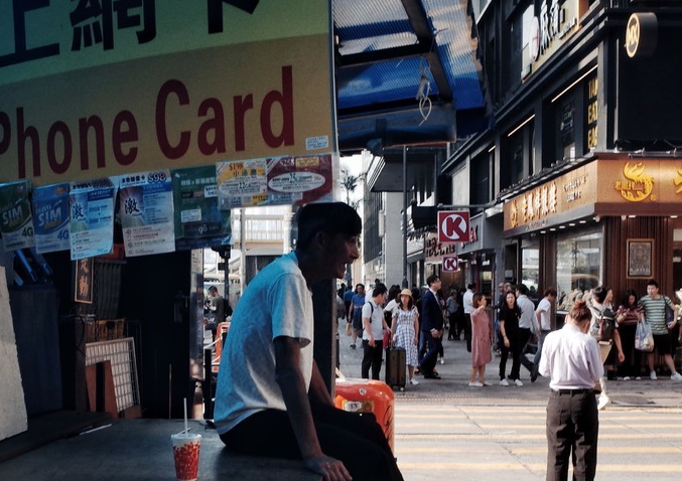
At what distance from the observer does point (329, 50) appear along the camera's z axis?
2.43 meters

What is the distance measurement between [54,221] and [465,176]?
33805 mm

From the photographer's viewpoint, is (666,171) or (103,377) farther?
(666,171)

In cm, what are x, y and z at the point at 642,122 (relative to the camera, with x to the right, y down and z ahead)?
(704, -275, 1870)

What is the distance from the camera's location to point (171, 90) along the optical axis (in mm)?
2491

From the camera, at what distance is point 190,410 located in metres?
6.11

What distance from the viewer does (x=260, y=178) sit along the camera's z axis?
3655 millimetres

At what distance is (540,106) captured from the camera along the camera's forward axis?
24.3 metres

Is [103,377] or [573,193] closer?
[103,377]

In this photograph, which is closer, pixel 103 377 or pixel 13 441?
pixel 13 441

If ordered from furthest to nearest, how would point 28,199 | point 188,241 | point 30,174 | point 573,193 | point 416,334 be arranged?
point 573,193
point 416,334
point 188,241
point 28,199
point 30,174

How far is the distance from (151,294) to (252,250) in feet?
101

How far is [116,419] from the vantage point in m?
4.93

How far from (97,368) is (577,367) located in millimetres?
3900

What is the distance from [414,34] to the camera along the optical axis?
209 inches

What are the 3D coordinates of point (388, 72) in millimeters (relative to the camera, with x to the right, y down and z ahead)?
(358, -1265, 6068)

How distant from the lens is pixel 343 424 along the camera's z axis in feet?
12.6

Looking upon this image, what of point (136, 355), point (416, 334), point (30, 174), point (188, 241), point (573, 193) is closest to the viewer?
point (30, 174)

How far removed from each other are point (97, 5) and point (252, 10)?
502mm

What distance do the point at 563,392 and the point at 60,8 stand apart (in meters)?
5.36

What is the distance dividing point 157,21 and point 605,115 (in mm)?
17779

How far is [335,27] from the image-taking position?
5.20 metres

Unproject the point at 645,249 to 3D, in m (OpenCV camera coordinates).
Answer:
(7.01, 0.21, 18.26)
